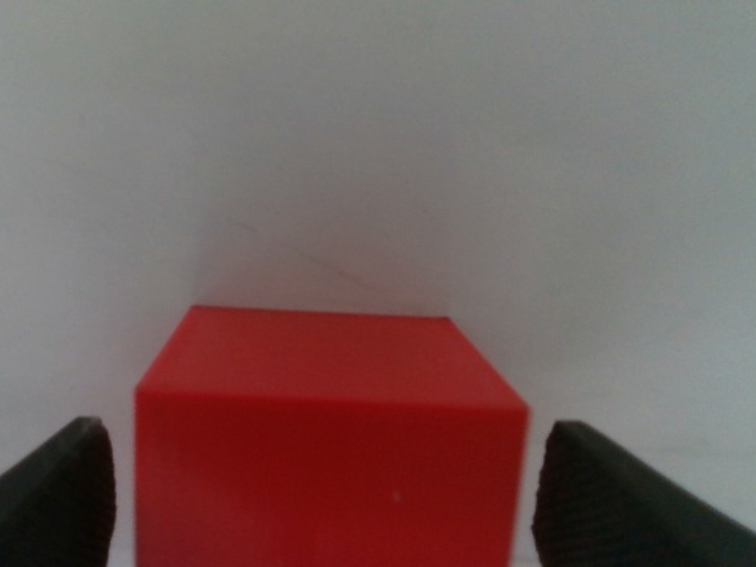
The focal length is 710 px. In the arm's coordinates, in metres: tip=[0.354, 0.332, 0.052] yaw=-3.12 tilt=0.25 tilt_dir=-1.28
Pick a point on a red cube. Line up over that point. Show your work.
Red cube: at (329, 432)
Going straight down, the gripper lands at: (325, 471)
Gap right in the image ≈ 0.001 m
Gap up in the image ≈ 0.013 m
Image right, in the arm's axes = (cos(yaw), sin(yaw)) = (cos(-3.12), sin(-3.12)) = (-1.000, -0.022)
Image up, in the arm's axes = (-sin(yaw), cos(yaw)) = (0.022, -1.000)
Move = gap right · image right + gap up · image up = 0.001 · (-1.000, -0.022) + 0.013 · (0.022, -1.000) = (-0.001, -0.013) m
Goal = tip + move = (0.354, 0.332) + (-0.001, -0.013) = (0.353, 0.319) m
Length of the move = √((-0.001)² + (-0.013)²) = 0.013 m
Lined up before moving (within 0.02 m)? 0.013 < 0.02, so yes
